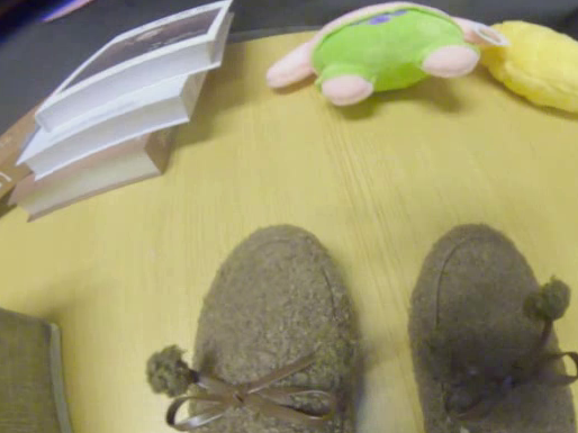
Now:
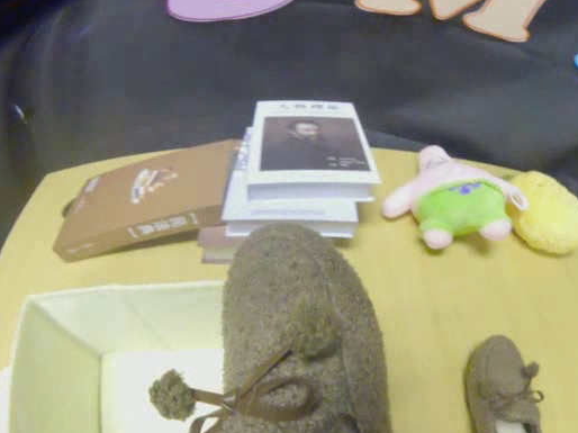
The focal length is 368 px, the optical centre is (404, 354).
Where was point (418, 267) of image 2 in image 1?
[326, 144]
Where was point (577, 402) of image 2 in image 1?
out of view
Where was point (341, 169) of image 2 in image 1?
[165, 46]
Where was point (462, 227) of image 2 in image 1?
[391, 69]
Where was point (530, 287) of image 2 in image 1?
[540, 157]
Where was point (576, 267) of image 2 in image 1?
out of view
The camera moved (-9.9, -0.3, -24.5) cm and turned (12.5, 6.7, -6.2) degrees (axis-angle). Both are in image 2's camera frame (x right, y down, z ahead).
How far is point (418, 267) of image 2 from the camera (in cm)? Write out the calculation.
Same point in image 1: (326, 144)
Lens distortion: too large to triangulate
Depth by eye ≈ 52.8 cm
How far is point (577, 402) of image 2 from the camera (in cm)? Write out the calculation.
Same point in image 1: out of view, so can't triangulate
Depth by eye ≈ 52.1 cm
